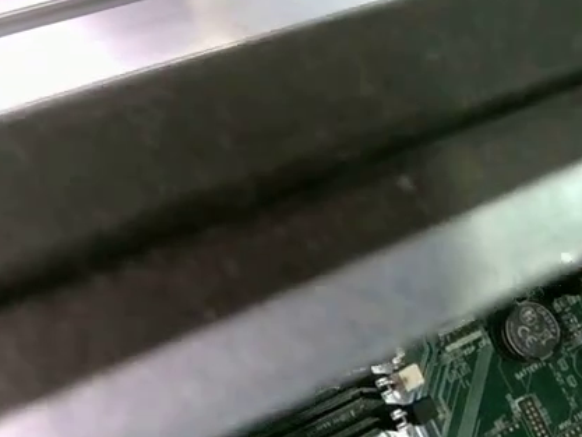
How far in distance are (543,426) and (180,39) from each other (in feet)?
0.64

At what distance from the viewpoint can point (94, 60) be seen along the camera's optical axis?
0.698 feet

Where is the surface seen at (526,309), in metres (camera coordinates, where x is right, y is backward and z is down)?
(0.081, -0.195, 0.031)

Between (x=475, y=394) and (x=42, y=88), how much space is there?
0.19m

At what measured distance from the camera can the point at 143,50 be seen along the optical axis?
21.9 cm

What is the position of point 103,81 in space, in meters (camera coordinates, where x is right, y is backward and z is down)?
(-0.073, -0.212, -0.053)

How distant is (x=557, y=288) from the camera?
0.20 m

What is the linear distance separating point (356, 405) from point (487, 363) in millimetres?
51

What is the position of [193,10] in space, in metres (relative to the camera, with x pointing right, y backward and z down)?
(-0.041, -0.228, -0.086)

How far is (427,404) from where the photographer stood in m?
0.17

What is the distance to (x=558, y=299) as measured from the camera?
0.21 meters

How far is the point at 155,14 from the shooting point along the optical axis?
0.22 metres

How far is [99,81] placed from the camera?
0.21m

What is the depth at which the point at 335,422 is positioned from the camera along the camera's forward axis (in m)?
0.17

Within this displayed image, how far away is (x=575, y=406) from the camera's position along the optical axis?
0.20 m
